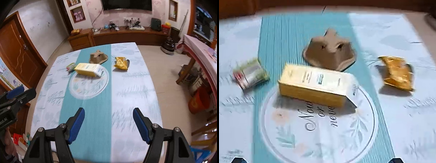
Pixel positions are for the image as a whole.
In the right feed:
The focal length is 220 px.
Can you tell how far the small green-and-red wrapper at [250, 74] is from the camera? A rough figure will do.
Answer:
Somewhere near 42 centimeters.
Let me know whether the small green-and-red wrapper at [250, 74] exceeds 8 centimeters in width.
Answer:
nope
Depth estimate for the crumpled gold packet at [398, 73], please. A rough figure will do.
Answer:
42 centimeters from the camera.
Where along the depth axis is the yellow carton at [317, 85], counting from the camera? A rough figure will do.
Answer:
The yellow carton at [317, 85] sits about 38 centimeters away.
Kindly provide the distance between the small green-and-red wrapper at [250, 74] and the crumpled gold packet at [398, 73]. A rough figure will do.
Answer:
approx 29 centimeters
